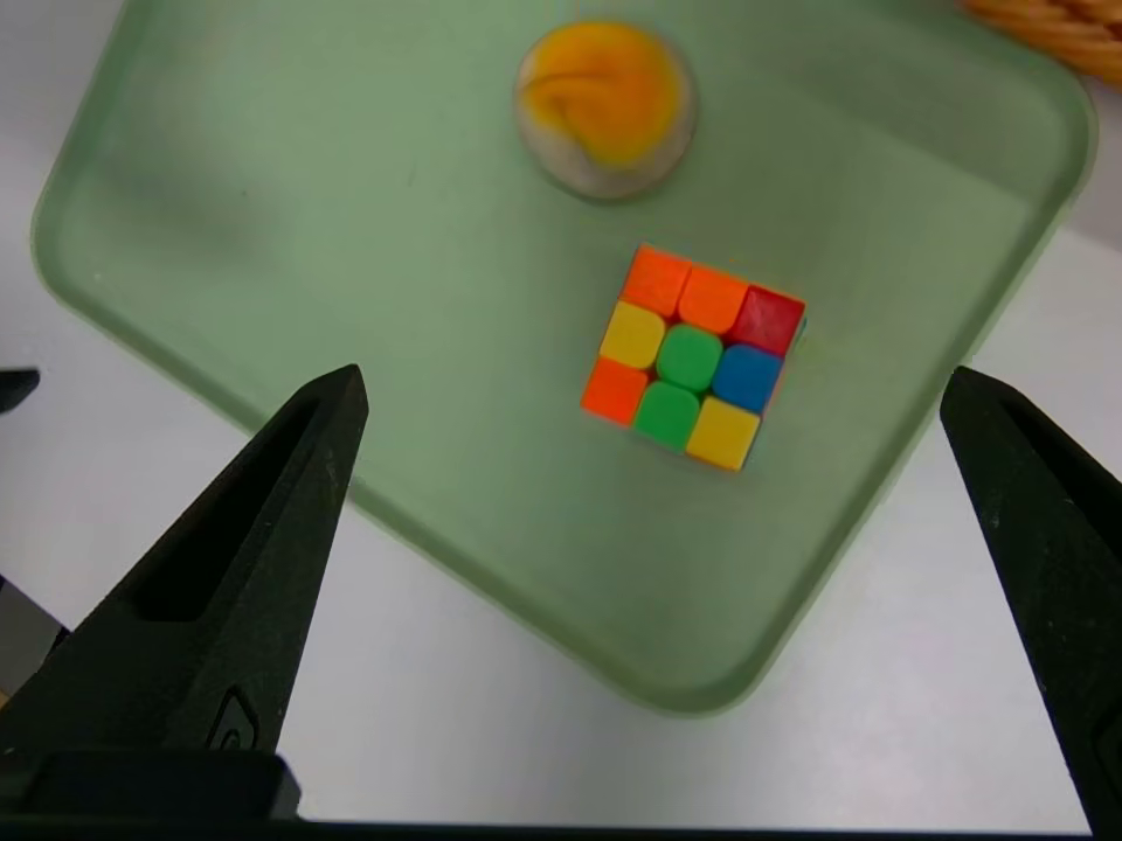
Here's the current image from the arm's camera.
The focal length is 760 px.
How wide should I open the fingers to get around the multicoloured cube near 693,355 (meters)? 0.05 m
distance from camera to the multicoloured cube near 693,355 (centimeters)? 23 cm
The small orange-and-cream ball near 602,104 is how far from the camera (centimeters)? 26 cm
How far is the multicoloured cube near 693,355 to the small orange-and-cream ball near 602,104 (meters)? 0.09 m
